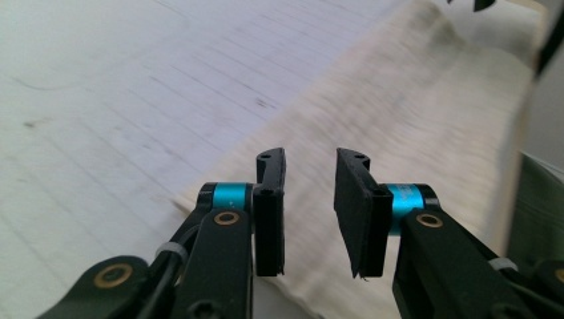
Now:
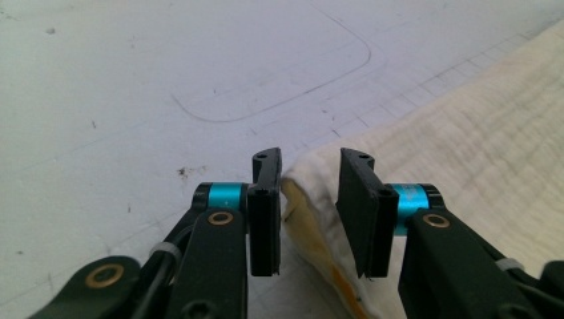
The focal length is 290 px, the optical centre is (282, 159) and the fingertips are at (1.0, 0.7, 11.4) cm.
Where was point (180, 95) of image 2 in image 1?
[19, 74]
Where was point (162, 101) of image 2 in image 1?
[6, 81]
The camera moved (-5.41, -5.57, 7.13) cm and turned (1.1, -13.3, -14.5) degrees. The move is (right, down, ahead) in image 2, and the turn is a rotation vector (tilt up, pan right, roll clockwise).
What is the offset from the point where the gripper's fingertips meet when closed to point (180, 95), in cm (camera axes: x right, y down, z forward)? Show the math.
Same point in image 1: (19, 74)
Lens distortion: small
Corrected for the turn = (19, 74) rotated by (-1.1, 13.3, 14.5) degrees = (145, 46)
Shift in y = 46 - 95 = -49 px
Pixels from centre = 46 - 159 = -113 px
Depth = (focal length * move down - pixels from centre * move ahead) / shift = (290 * (-5.57) - (-113) * 7.13) / (-49) = (-1615.3 - (-805.69)) / (-49) = -809.61 / (-49) = 16.5 cm
Right of the camera = (x - centre x) * depth / focal length = (180 - 282) * 16.5 / 290 = -5.8 cm
Down from the camera = (y - centre y) * depth / focal length = (95 - 159) * 16.5 / 290 = -3.6 cm
From the fingertips = (right, down, depth) - fingertips = (-5.8, -3.6, 16.5) - (1.0, 0.7, 11.4) = (-6.8, -4.3, 5.1) cm
Between the fingers? no
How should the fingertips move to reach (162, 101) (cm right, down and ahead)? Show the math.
Same point in image 1: (6, 81)
Lens distortion: small
Corrected for the turn = (6, 81) rotated by (-1.1, 13.3, 14.5) degrees = (135, 50)
Shift in y = 50 - 101 = -51 px
Pixels from centre = 50 - 159 = -109 px
Depth = (focal length * move down - pixels from centre * move ahead) / shift = (290 * (-5.57) - (-109) * 7.13) / (-51) = (-1615.3 - (-777.17)) / (-51) = -838.13 / (-51) = 16.4 cm
Right of the camera = (x - centre x) * depth / focal length = (162 - 282) * 16.4 / 290 = -6.8 cm
Down from the camera = (y - centre y) * depth / focal length = (101 - 159) * 16.4 / 290 = -3.3 cm
From the fingertips = (right, down, depth) - fingertips = (-6.8, -3.3, 16.4) - (1.0, 0.7, 11.4) = (-7.8, -4.0, 5.0) cm
Between the fingers? no
